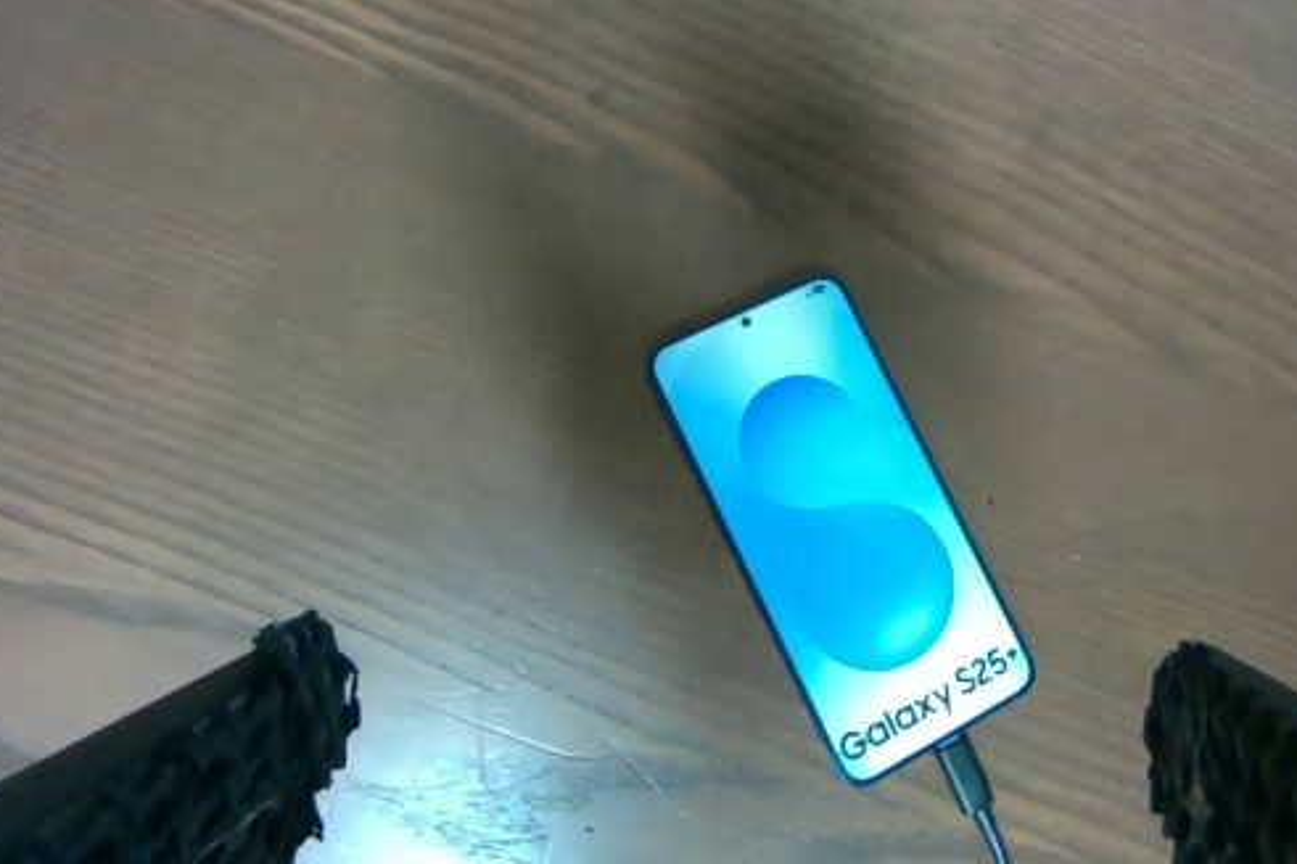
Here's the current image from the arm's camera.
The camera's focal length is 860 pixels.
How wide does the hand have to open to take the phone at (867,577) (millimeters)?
~73 millimeters
